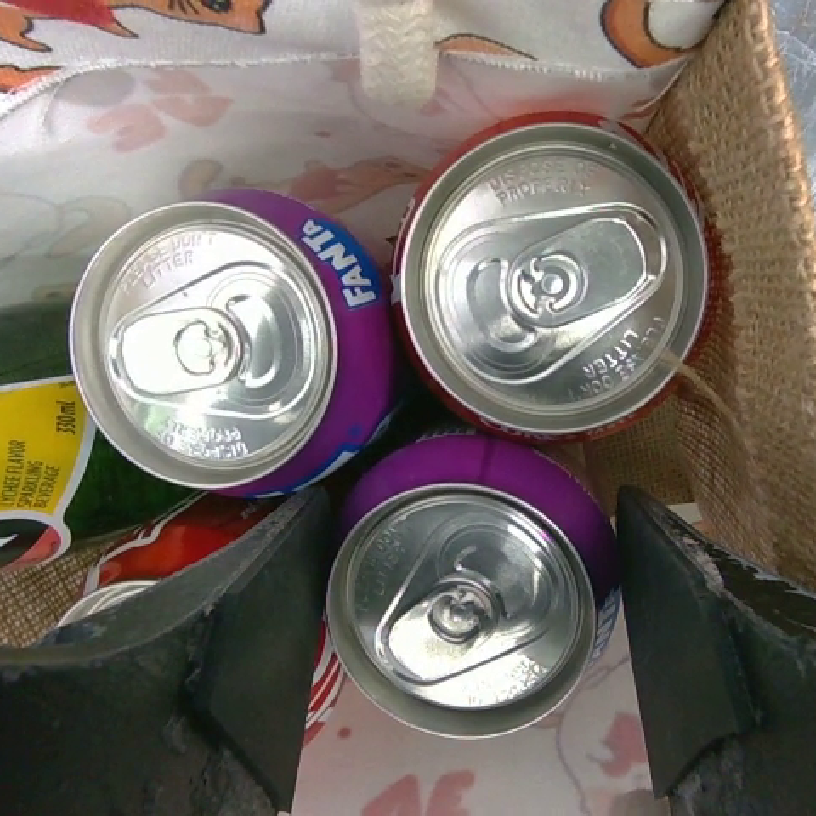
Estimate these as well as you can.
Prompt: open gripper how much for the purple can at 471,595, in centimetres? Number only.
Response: 5.7

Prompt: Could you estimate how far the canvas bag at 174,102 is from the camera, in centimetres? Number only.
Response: 13.1

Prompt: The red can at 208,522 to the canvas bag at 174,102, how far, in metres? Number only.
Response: 0.088

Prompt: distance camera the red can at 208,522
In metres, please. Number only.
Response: 0.146

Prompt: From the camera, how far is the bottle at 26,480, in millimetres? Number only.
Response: 133

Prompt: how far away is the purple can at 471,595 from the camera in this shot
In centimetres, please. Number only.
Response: 12.8

